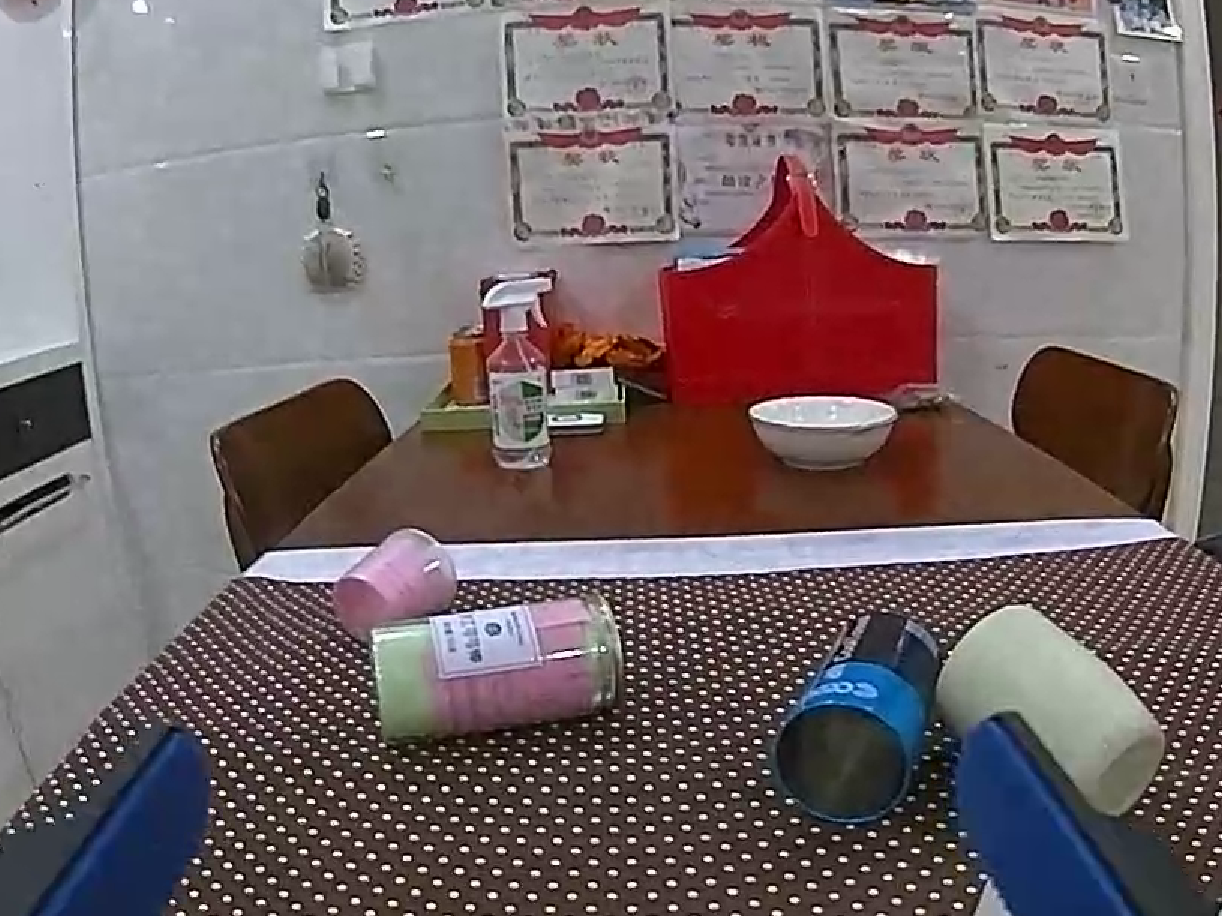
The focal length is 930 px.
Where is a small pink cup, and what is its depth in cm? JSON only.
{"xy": [408, 577], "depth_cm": 62.4}
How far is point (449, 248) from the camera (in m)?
1.518
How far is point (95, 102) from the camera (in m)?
1.474
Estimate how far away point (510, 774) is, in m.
0.465
